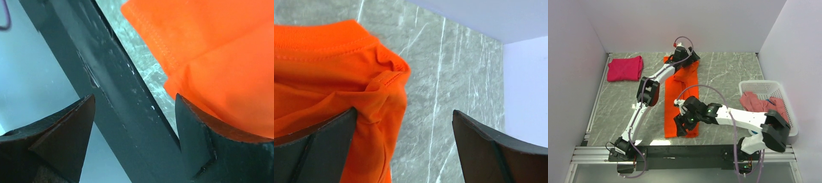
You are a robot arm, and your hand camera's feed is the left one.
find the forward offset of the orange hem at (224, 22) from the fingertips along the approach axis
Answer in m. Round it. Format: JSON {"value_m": 0.07}
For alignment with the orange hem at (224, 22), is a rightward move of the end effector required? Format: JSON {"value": true}
